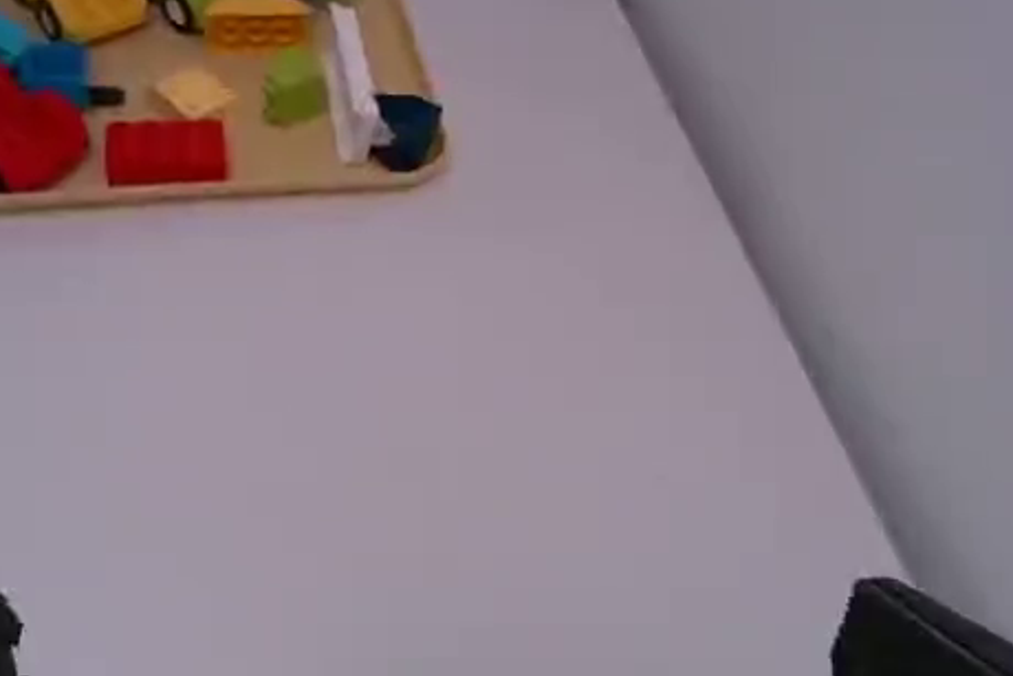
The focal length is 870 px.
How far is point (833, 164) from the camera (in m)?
0.477
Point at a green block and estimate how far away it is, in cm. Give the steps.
Pixel: (298, 95)
Edge pixels: (296, 47), (296, 122)
Size in pixels = 122 − 47 = 75 px
True size ≈ 4.4 cm
Depth = focal length × true size / size in pixels = 870 × 4.4 / 75 = 51.0 cm
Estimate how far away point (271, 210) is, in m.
0.482
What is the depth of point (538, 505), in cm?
40.0
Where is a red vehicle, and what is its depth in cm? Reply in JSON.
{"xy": [14, 139], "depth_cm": 44.6}
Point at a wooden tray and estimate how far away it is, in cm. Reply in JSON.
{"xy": [278, 161], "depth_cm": 50.1}
